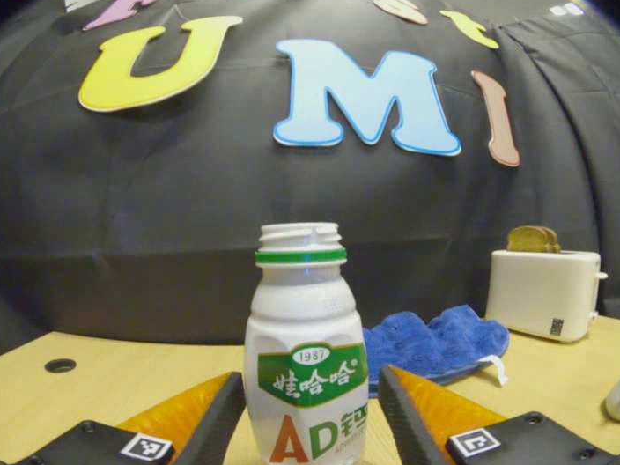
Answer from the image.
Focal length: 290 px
Given the surface at (454,435) and the surface at (335,180), the farther one from the lens is the surface at (335,180).
As far as I can tell, the surface at (402,364) is 300 mm from the camera.
The distance from the camera to the surface at (387,409) is 112 mm.
Of the surface at (271,210) and the surface at (336,293), the one nearer the lens is the surface at (336,293).
From the lens, the surface at (297,380) is about 96 mm away.
The Euclidean distance from the surface at (335,180) to the surface at (297,380) measures 423 mm.
